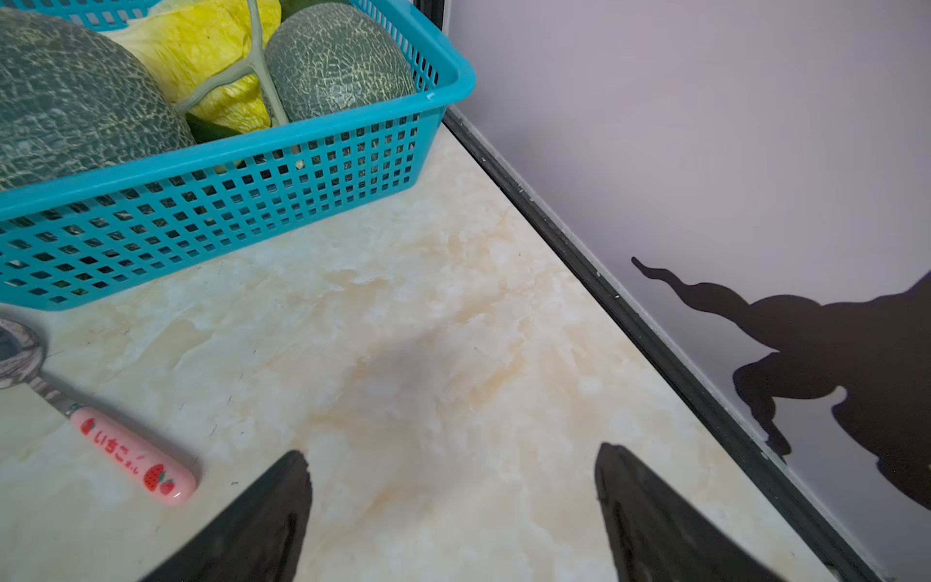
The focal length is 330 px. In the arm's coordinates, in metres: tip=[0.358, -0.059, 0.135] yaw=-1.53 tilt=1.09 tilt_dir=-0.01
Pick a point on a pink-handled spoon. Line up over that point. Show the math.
Pink-handled spoon: at (150, 467)
Spot straight below the gripper: (438, 500)
Gap right in the picture ~ -0.156 m
Gap up in the picture ~ 0.010 m
Picture right, in the arm's axes = (cos(yaw), sin(yaw)) = (cos(-1.53), sin(-1.53)) = (0.041, -0.999)
Picture up, in the arm's axes = (-sin(yaw), cos(yaw)) = (0.999, 0.041)
Move = gap right * picture right + gap up * picture up = -0.156 * (0.041, -0.999) + 0.010 * (0.999, 0.041) = (0.004, 0.156) m
Goal = tip + move = (0.358, -0.059) + (0.004, 0.156) = (0.362, 0.097) m
Distance to move = sqrt(0.004**2 + 0.156**2) = 0.156 m
Already lined up (within 0.02 m)? 0.156 >= 0.02, so no
